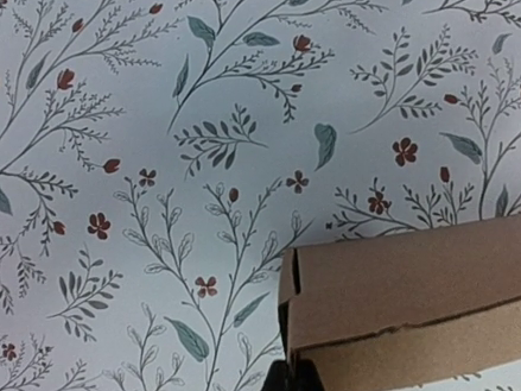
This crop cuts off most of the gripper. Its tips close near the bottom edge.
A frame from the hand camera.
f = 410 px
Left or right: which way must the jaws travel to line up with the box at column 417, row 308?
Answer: right
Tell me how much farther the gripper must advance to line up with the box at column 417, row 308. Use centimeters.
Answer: 1.7 cm
